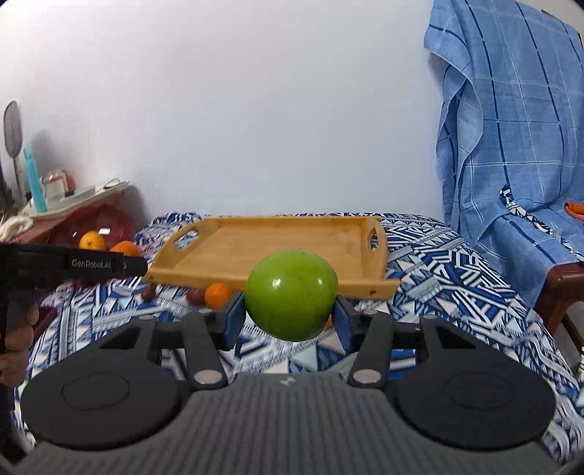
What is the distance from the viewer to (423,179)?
26.65 inches

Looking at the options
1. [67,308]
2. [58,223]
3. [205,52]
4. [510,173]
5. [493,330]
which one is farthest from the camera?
[205,52]

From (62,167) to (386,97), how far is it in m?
1.165

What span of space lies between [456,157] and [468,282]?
42.1cm

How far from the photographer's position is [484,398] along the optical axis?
0.130 ft

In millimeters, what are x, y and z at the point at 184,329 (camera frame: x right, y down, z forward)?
(-34, 32, 82)

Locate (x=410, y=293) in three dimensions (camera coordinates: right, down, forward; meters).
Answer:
(0.158, 0.079, 0.323)

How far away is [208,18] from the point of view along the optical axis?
1.857 ft

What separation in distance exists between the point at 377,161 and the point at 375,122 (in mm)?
104

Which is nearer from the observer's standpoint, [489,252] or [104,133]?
[489,252]

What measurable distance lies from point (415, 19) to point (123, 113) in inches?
35.65

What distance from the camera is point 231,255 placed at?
0.450 meters

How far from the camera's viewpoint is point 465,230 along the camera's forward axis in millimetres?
573

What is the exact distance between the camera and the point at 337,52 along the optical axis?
58.0 centimetres

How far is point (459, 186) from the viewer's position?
565 millimetres

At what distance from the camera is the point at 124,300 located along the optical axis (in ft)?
1.157

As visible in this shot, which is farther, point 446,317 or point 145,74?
point 145,74

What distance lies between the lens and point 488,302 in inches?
11.32

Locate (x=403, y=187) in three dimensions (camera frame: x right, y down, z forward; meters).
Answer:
(0.315, -0.125, 0.692)

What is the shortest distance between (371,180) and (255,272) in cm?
63.1

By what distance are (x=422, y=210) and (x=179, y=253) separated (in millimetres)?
633

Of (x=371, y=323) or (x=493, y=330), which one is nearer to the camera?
(x=371, y=323)

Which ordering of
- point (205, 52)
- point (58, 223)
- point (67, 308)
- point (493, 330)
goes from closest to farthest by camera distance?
point (493, 330), point (67, 308), point (58, 223), point (205, 52)
